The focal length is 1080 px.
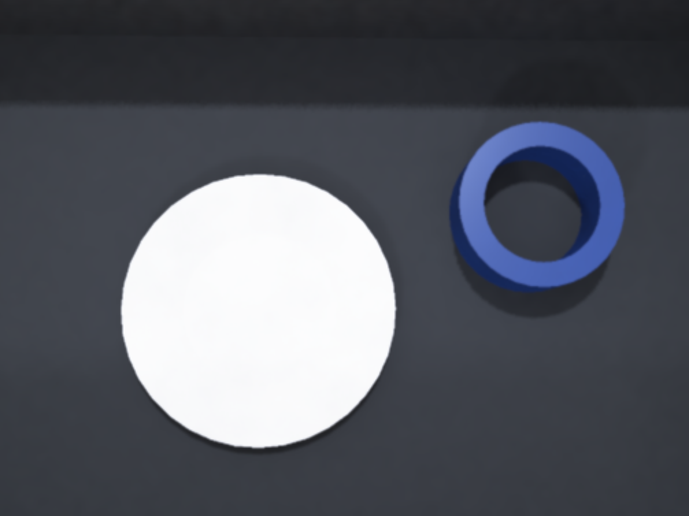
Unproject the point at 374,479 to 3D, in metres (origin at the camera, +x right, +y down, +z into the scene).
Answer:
(0.020, 0.147, 0.717)

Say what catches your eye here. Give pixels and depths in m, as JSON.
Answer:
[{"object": "plate", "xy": [258, 311], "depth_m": 0.722}]

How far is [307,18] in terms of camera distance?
70.6 cm

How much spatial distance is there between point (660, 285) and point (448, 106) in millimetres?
191

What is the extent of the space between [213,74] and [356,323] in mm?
198

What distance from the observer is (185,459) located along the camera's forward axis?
0.71m

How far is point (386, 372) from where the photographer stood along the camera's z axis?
0.72 meters

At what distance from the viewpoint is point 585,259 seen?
0.69 metres

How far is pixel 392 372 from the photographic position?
0.72 meters

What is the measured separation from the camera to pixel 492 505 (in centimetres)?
71.9

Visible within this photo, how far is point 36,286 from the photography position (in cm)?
72.1

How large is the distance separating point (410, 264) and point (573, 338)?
12.1cm

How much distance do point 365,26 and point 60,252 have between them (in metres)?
0.25

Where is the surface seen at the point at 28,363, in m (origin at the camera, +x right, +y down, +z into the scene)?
(-0.208, 0.069, 0.715)

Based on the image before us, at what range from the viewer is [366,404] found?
0.72m
